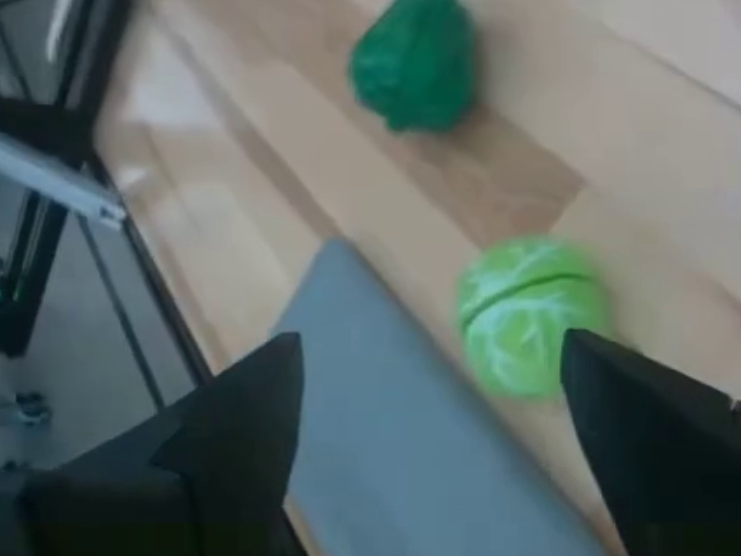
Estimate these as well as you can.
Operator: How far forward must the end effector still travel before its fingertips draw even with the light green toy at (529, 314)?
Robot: About 5.3 cm, forward only.
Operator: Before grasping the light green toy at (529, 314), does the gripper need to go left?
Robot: no
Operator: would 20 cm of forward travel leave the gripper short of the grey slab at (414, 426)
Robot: no
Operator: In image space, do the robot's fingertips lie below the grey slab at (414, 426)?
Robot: No.
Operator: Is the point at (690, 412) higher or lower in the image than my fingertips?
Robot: In the image, the point at (690, 412) appears lower than the fingertips.
